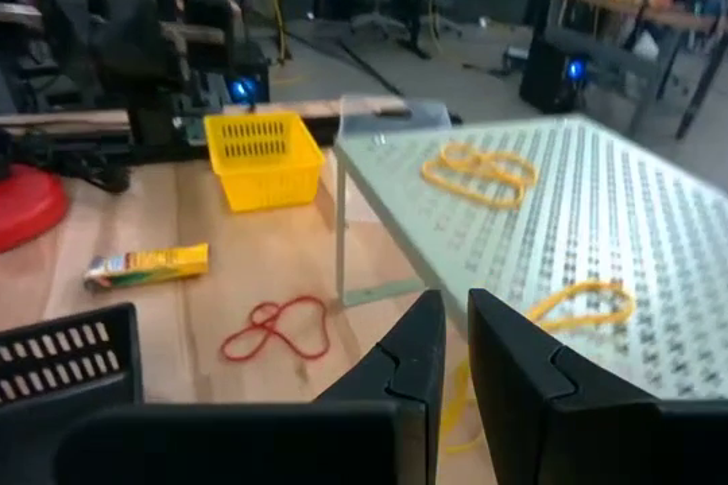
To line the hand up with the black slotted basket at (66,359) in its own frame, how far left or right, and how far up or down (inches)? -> left by 9 inches, down by 4 inches
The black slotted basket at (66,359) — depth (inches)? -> 11 inches
